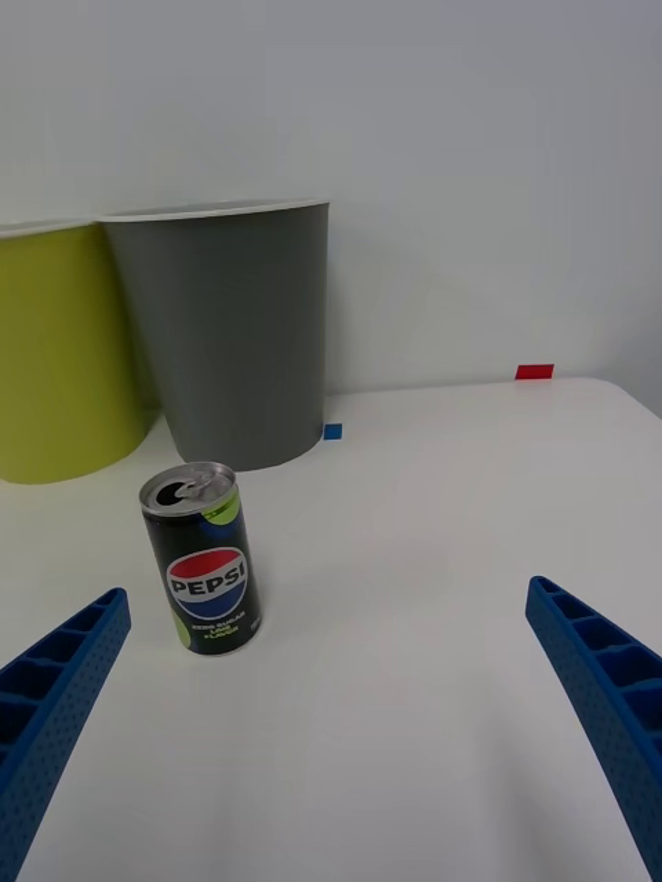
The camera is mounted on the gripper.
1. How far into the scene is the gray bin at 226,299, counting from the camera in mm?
429
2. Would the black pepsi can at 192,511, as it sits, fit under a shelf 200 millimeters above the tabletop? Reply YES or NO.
YES
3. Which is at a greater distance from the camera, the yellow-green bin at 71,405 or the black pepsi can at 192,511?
yellow-green bin
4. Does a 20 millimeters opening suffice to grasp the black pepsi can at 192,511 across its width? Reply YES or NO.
NO
